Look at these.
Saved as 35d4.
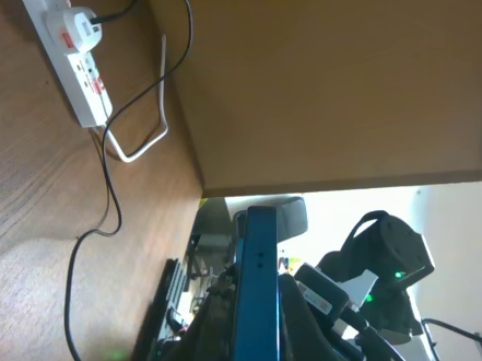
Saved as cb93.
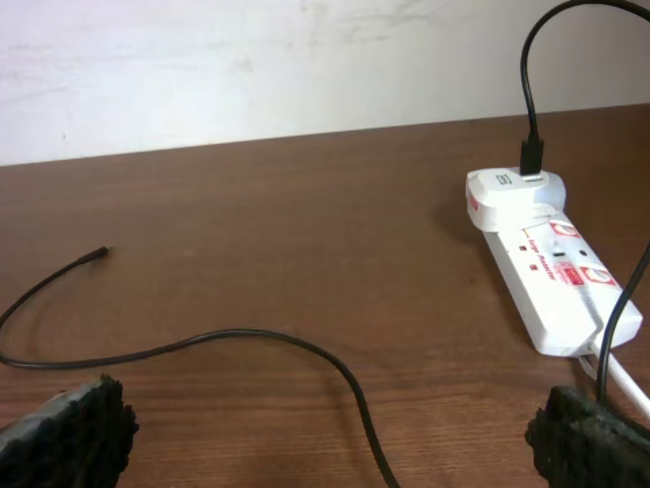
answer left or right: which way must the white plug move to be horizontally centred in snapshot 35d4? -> right
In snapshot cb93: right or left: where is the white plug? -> right
